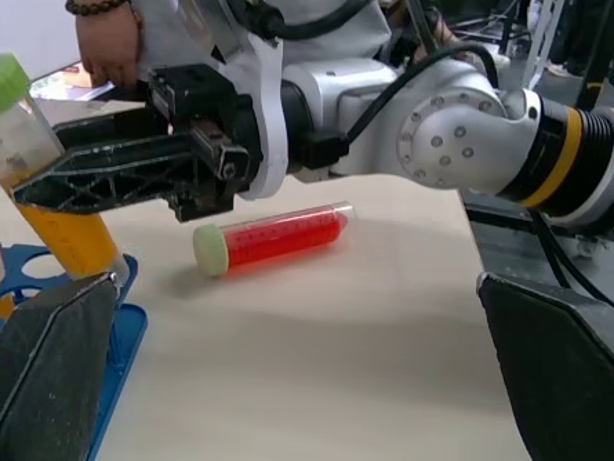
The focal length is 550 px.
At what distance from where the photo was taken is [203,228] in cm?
35.3

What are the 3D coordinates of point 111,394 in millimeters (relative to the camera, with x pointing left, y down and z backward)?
(98, 82, -260)

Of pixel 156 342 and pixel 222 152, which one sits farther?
pixel 156 342

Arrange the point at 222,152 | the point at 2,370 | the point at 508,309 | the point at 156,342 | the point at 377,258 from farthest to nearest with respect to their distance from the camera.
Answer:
the point at 377,258, the point at 156,342, the point at 222,152, the point at 508,309, the point at 2,370

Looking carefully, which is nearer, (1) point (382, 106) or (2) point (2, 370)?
(2) point (2, 370)

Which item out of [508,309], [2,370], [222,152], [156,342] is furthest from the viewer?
[156,342]

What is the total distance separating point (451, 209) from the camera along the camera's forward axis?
461mm

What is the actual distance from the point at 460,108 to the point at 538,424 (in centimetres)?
21.4

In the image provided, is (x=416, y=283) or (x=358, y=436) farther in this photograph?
(x=416, y=283)

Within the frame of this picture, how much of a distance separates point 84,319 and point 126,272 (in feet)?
0.666

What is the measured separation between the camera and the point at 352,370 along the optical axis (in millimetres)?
289

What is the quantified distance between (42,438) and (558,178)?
0.286 metres

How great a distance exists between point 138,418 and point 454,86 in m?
0.222

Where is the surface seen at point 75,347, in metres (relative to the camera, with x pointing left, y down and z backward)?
(0.034, 0.017, -0.077)

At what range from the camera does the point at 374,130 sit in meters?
0.287

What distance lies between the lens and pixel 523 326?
0.294 feet

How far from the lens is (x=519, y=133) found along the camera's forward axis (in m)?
0.282

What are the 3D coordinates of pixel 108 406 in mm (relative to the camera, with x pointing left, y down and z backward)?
(97, 86, -253)

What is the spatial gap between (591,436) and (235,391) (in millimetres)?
220

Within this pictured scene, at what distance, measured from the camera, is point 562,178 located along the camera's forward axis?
0.963 ft

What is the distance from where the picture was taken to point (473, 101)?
0.898ft

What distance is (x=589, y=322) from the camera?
7.7 cm

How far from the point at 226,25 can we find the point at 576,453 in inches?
8.26
